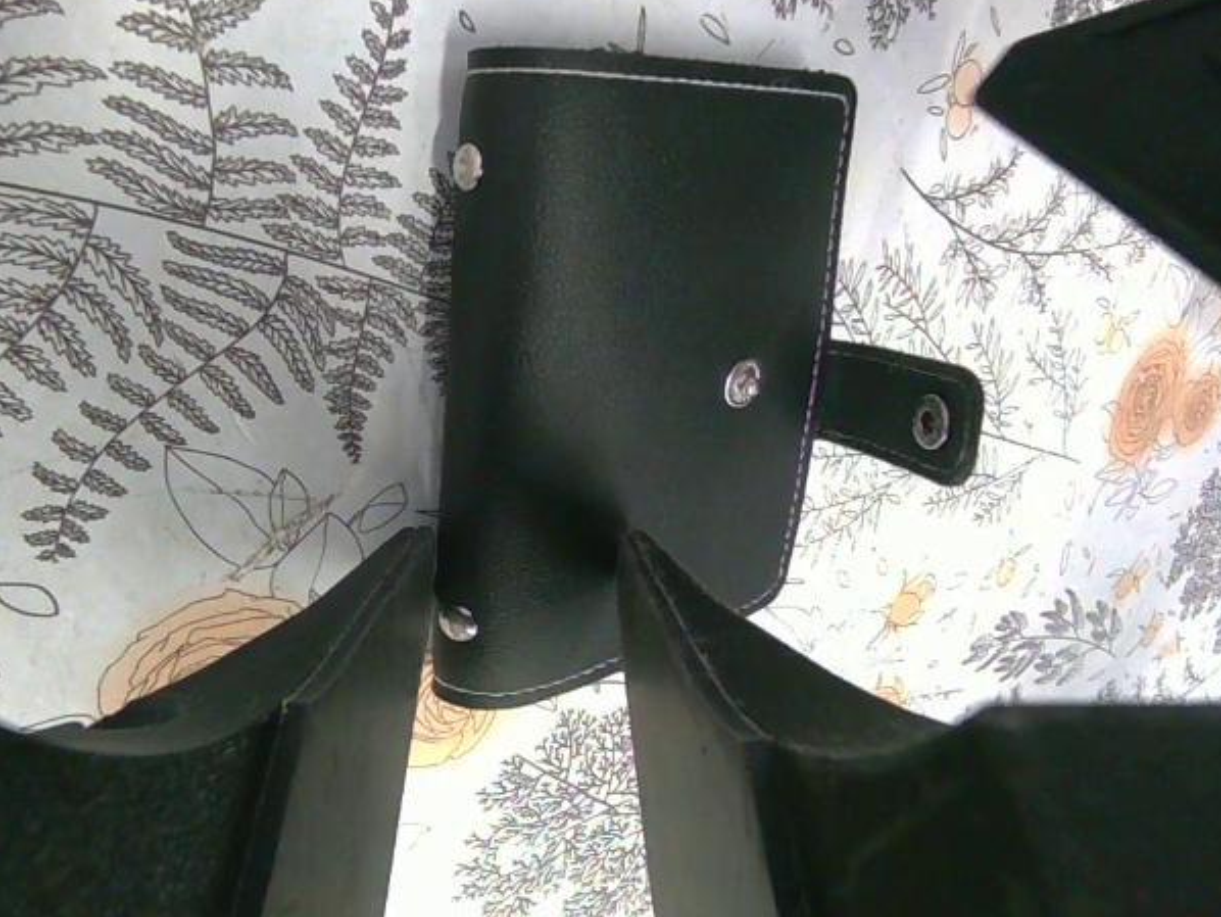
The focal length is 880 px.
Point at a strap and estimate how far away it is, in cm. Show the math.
Pixel: (903, 399)
Edges: (824, 395), (981, 432)
Span in pixels = sqrt((981 - 824)^2 + (432 - 395)^2) = 161 px
Actual span: about 2.8 cm
Depth = focal length * actual span / span in pixels = 880 * 2.8 / 161 = 15.3 cm
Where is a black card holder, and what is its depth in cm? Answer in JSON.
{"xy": [650, 168], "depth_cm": 13.3}
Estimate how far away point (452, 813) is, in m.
0.176
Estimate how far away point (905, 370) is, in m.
0.165
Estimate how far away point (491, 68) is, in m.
0.122
